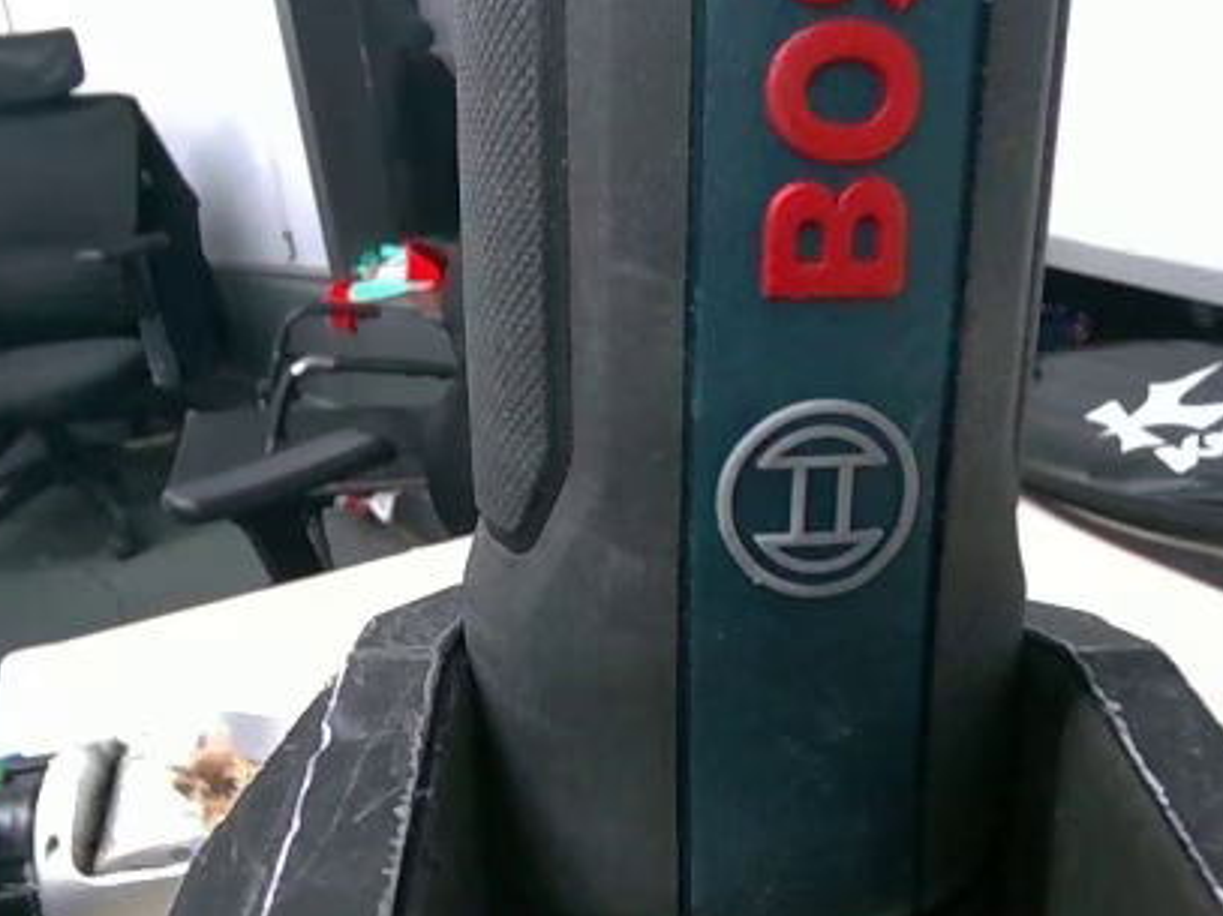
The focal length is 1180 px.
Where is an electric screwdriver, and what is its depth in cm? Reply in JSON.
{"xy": [761, 7], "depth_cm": 5.9}
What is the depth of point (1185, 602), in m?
0.550
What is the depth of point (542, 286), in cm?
6.5
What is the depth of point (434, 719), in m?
0.070
